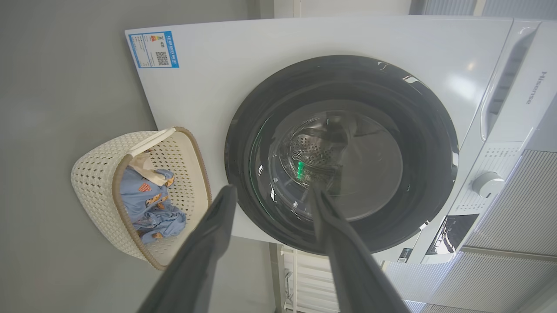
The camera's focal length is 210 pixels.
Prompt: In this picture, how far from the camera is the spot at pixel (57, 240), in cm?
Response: I'd say 33.8cm.

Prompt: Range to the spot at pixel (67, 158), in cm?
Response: It's about 34.9cm away.

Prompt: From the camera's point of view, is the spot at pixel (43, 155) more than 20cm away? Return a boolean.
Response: true

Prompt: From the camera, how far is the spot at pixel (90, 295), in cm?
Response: Its depth is about 39.5cm.

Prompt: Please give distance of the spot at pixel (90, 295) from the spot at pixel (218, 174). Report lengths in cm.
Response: The distance is about 34.1cm.

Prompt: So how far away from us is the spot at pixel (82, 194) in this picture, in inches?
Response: It's 13.7in away.

